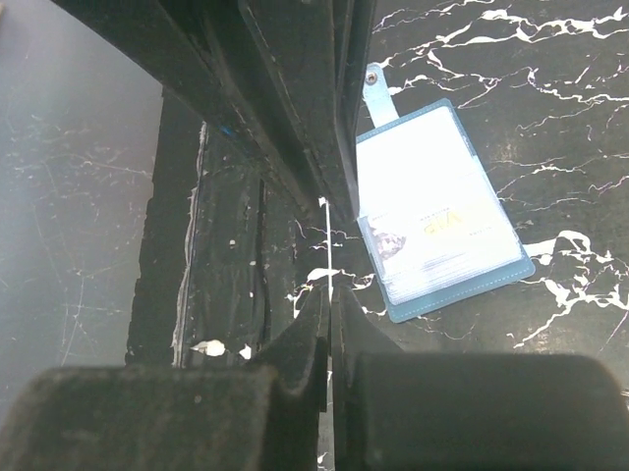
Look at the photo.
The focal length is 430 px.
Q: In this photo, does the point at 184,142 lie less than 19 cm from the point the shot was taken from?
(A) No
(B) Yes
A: A
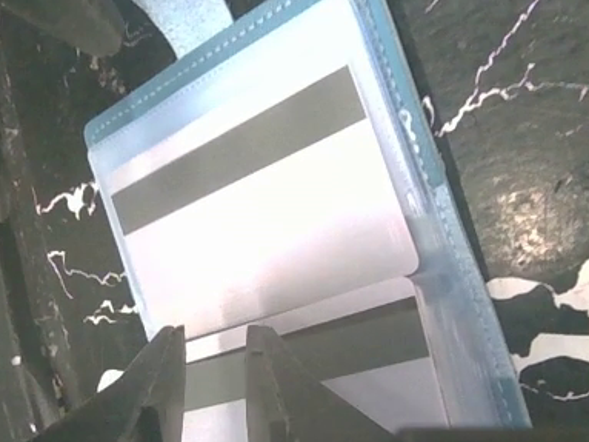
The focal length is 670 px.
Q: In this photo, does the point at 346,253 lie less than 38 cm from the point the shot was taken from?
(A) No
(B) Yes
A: B
